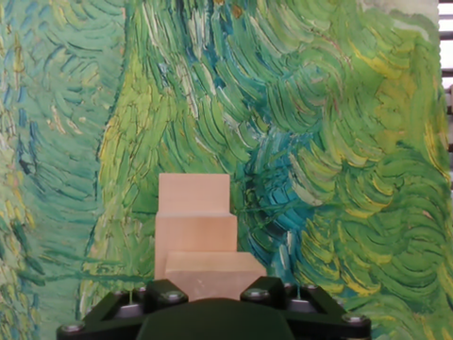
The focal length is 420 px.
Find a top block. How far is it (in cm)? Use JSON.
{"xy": [192, 193], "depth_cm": 35.8}
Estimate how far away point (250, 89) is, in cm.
42.2
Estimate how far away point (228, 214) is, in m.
0.32
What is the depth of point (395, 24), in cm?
44.6
